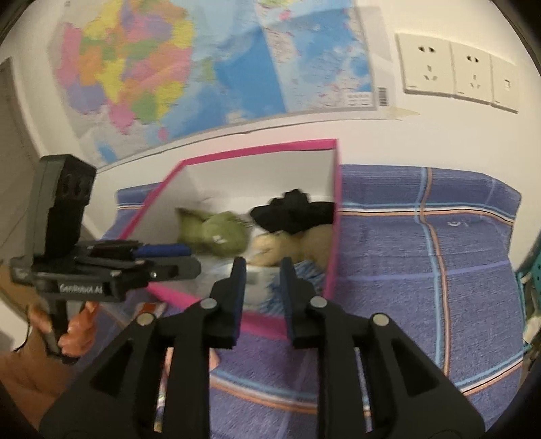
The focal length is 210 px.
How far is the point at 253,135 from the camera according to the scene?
1.106ft

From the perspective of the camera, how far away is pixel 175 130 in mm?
374

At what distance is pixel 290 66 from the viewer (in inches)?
9.24

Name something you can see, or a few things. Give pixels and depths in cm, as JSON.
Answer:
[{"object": "purple plaid cloth", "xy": [423, 270], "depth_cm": 19.8}]

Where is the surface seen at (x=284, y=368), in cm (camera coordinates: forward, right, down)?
(17.6, 2.3, 16.7)

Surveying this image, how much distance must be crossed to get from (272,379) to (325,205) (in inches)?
8.68

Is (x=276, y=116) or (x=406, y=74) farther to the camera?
(x=276, y=116)

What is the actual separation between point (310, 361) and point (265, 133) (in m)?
0.329

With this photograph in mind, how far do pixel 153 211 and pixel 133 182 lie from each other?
13.41 inches

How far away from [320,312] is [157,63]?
16.84 inches

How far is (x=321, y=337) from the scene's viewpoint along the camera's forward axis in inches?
2.58

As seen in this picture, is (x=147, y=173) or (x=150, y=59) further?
(x=147, y=173)

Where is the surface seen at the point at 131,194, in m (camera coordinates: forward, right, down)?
(0.550, -0.405, -0.057)

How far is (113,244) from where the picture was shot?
17.0cm

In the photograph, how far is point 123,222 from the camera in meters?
0.528

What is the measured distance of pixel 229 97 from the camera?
29.5 centimetres

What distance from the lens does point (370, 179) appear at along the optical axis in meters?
0.292

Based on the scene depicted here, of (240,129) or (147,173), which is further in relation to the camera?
(147,173)
